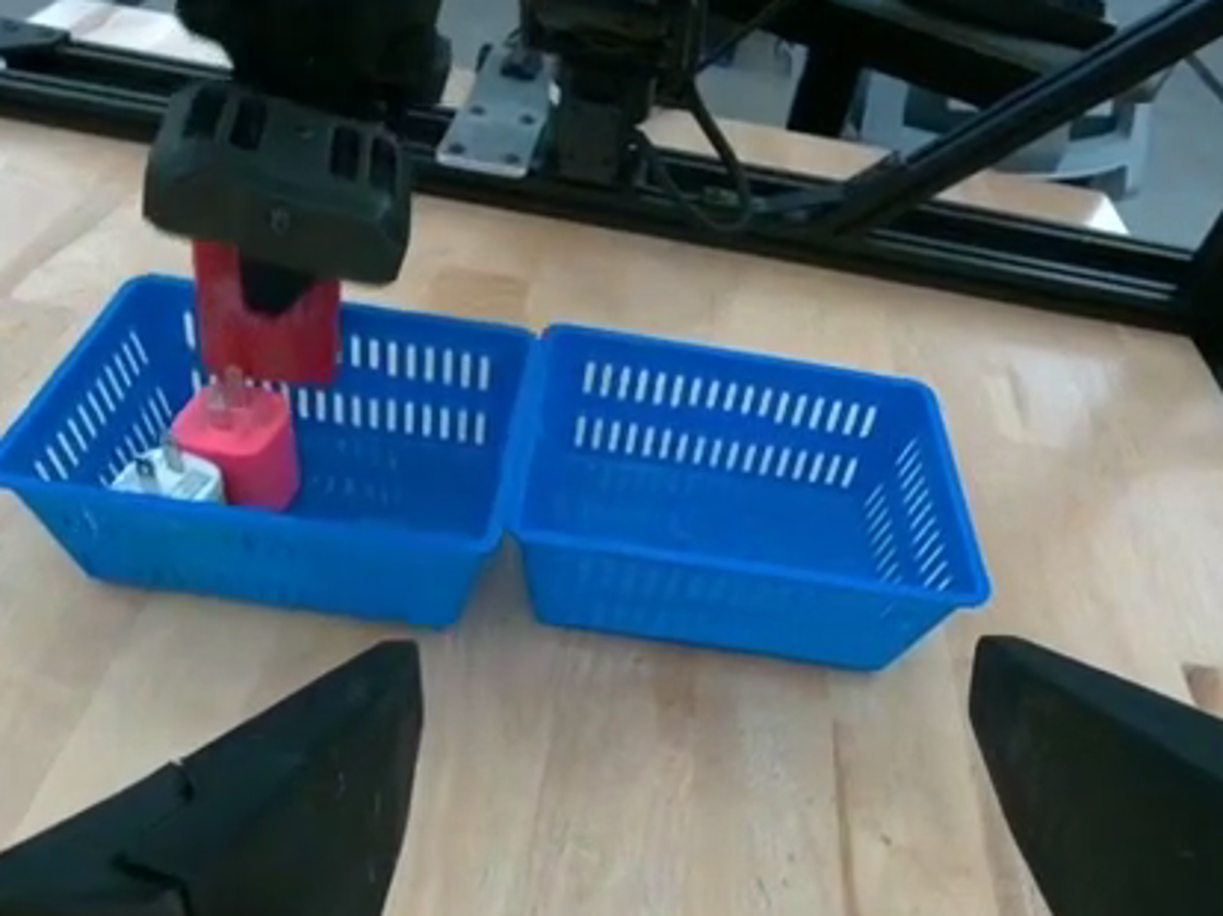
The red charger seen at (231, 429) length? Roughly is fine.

45 mm.

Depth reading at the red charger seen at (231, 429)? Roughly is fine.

318 mm.

